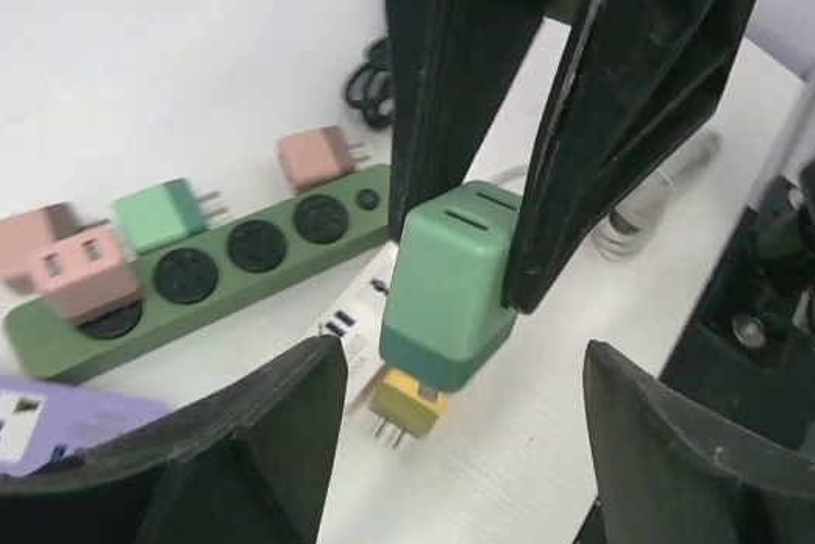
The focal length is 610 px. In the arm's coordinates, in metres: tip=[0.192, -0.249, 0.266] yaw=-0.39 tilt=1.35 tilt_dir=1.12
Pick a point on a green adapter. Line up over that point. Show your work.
Green adapter: pixel (447, 322)
Where the gripper would land: (460, 348)
Offset right in the picture ≈ -0.005 m
Offset up in the picture ≈ 0.006 m
Picture right, in the arm's axes = (cos(yaw), sin(yaw)) = (cos(-0.39), sin(-0.39)) = (0.925, -0.380)
Picture up, in the arm's axes = (-sin(yaw), cos(yaw)) = (0.380, 0.925)
Move = offset right × picture right + offset up × picture up = -0.005 × (0.925, -0.380) + 0.006 × (0.380, 0.925) = (-0.002, 0.007) m
New position = tip + move = (0.192, -0.249) + (-0.002, 0.007) = (0.190, -0.242) m
Length of the move = √((-0.002)² + 0.007²) = 0.007 m
Already lined up (within 0.02 m)? 0.007 < 0.02, so yes
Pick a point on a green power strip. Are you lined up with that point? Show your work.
Green power strip: pixel (214, 274)
Where the gripper would land: (460, 348)
Offset right in the picture ≈ -0.098 m
Offset up in the picture ≈ 0.110 m
Picture right, in the arm's axes = (cos(yaw), sin(yaw)) = (cos(-0.39), sin(-0.39)) = (0.925, -0.380)
Picture up, in the arm's axes = (-sin(yaw), cos(yaw)) = (0.380, 0.925)
Move = offset right × picture right + offset up × picture up = -0.098 × (0.925, -0.380) + 0.110 × (0.380, 0.925) = (-0.049, 0.139) m
New position = tip + move = (0.192, -0.249) + (-0.049, 0.139) = (0.143, -0.110) m
Length of the move = √((-0.049)² + 0.139²) = 0.147 m
Lined up (within 0.02 m)? 0.147 ≥ 0.02, so no
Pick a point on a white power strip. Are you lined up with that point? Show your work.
White power strip: pixel (353, 318)
Where the gripper would land: (460, 348)
Offset right in the picture ≈ -0.012 m
Offset up in the picture ≈ 0.093 m
Picture right, in the arm's axes = (cos(yaw), sin(yaw)) = (cos(-0.39), sin(-0.39)) = (0.925, -0.380)
Picture up, in the arm's axes = (-sin(yaw), cos(yaw)) = (0.380, 0.925)
Move = offset right × picture right + offset up × picture up = -0.012 × (0.925, -0.380) + 0.093 × (0.380, 0.925) = (0.024, 0.091) m
New position = tip + move = (0.192, -0.249) + (0.024, 0.091) = (0.216, -0.158) m
Length of the move = √(0.024² + 0.091²) = 0.094 m
Lined up (within 0.02 m)? 0.094 ≥ 0.02, so no
